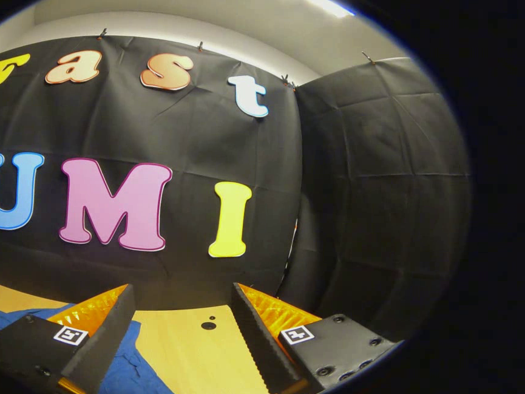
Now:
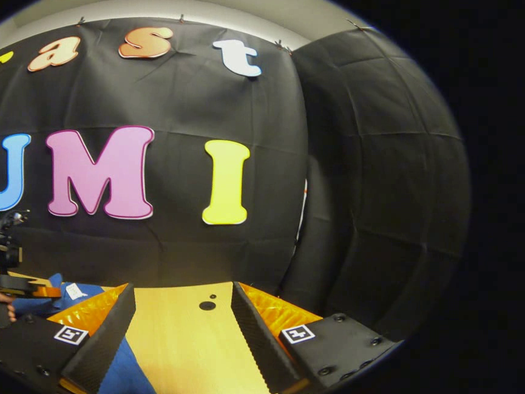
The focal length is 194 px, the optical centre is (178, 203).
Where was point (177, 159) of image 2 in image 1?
[190, 198]
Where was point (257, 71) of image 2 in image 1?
[265, 111]
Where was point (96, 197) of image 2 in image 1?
[111, 229]
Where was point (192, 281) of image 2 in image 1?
[194, 305]
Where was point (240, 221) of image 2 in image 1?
[240, 254]
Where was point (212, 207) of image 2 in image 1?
[217, 242]
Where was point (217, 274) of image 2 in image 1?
[216, 299]
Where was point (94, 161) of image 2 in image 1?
[113, 194]
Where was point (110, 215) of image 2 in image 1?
[123, 246]
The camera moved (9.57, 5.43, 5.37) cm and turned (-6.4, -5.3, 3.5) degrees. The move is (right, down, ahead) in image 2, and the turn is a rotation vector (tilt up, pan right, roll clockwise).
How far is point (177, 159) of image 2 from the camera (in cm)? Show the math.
In image 1: (190, 198)
Lens distortion: too large to triangulate
Depth ≈ 56.7 cm
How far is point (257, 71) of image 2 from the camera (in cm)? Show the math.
In image 1: (265, 111)
Lens distortion: too large to triangulate
Depth ≈ 56.8 cm
